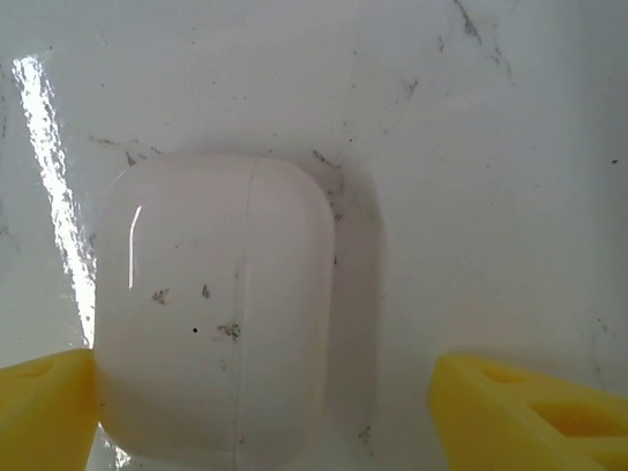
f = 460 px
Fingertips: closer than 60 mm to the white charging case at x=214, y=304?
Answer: yes
